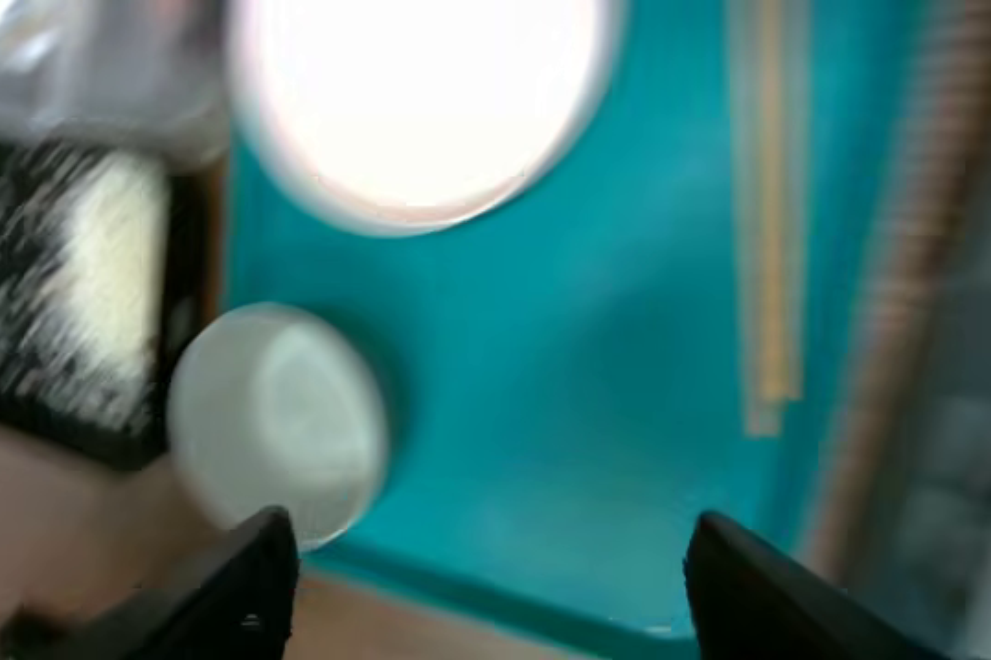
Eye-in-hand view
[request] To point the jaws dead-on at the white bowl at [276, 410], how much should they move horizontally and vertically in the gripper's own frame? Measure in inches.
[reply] Left 4.9 inches; down 4.5 inches
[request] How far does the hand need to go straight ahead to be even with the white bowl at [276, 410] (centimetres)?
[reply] About 21.8 centimetres
